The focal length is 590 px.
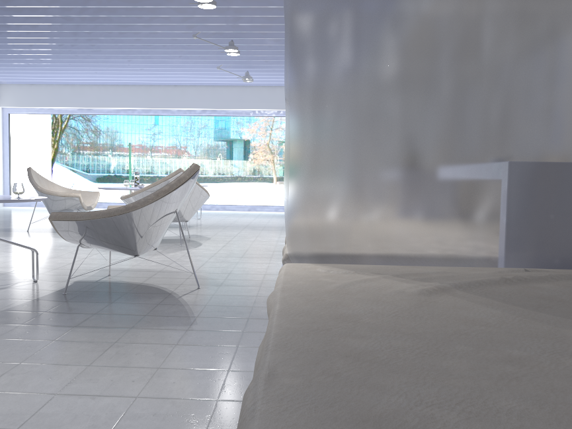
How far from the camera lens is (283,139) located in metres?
13.2

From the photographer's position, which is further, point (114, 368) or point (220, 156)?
point (220, 156)

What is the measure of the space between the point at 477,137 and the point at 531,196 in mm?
271

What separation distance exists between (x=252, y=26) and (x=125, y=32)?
5.63 feet

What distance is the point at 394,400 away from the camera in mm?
735

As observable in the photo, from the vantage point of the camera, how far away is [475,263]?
2.04 m

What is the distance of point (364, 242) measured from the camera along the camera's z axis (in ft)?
6.80

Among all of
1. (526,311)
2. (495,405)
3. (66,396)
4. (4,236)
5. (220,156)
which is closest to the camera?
(495,405)

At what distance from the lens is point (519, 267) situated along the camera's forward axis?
203cm

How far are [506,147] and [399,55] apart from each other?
49 centimetres

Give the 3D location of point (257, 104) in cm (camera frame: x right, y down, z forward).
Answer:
(-56, -215, 1141)

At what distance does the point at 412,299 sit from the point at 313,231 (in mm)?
736

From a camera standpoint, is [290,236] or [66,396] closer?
[66,396]

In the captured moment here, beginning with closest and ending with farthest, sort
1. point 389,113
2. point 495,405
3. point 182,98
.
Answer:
point 495,405 → point 389,113 → point 182,98

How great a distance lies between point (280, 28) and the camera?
7.15 m

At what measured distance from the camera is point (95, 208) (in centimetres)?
1171

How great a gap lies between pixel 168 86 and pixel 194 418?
10466 mm

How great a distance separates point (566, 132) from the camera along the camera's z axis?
2.04 meters

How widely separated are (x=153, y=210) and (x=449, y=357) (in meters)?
2.55

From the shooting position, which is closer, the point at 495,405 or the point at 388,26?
the point at 495,405

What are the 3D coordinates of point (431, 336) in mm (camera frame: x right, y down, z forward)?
(260, 218, 1056)

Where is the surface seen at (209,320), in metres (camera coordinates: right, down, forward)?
(-0.36, 0.50, 2.76)

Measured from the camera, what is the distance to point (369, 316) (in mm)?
1189
